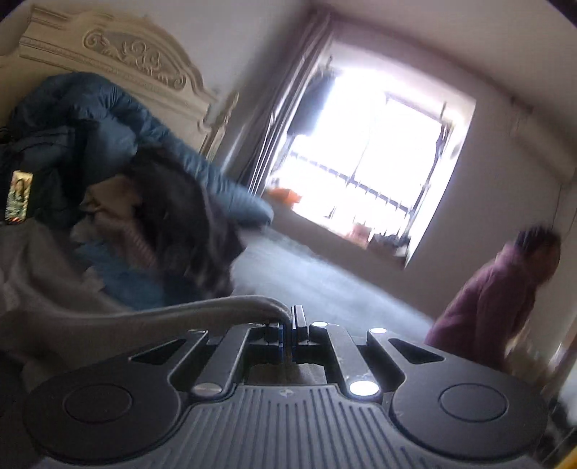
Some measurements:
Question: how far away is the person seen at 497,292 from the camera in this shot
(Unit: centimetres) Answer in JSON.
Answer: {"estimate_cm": 74.5}

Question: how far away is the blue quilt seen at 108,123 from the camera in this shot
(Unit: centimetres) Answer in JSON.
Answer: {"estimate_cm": 72.8}

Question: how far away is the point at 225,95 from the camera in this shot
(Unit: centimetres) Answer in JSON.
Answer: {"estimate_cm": 171.3}

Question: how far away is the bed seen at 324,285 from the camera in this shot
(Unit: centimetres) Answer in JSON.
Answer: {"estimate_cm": 121.3}

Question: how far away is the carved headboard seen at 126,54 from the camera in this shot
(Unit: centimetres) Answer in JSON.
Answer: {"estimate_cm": 86.6}

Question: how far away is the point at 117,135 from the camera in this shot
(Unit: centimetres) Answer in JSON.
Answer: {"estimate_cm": 74.7}

